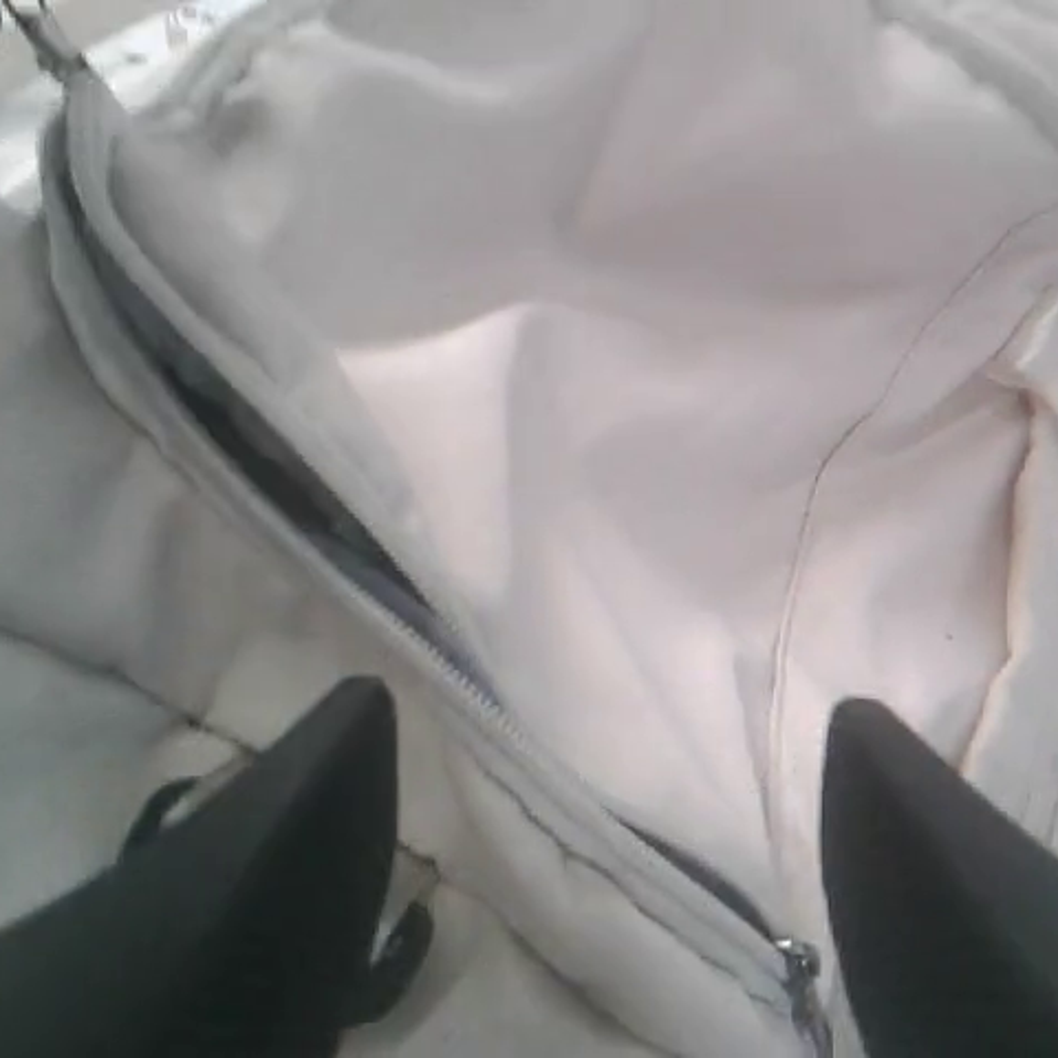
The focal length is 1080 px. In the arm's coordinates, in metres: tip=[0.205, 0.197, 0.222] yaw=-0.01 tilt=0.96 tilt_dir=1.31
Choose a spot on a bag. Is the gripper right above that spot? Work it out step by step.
Bag: at (768, 375)
Spot straight below the gripper: (321, 1004)
Offset right in the picture ≈ 0.097 m
Offset up in the picture ≈ 0.173 m
Picture right, in the arm's axes = (cos(yaw), sin(yaw)) = (cos(-0.01), sin(-0.01)) = (1.000, -0.010)
Picture up, in the arm's axes = (-sin(yaw), cos(yaw)) = (0.010, 1.000)
Move = offset right · picture right + offset up · picture up = 0.097 · (1.000, -0.010) + 0.173 · (0.010, 1.000) = (0.099, 0.172) m
Target = tip + move = (0.205, 0.197) + (0.099, 0.172) = (0.304, 0.369) m
Length of the move = √(0.099² + 0.172²) = 0.198 m
Lined up (within 0.02 m)? 0.198 ≥ 0.02, so no
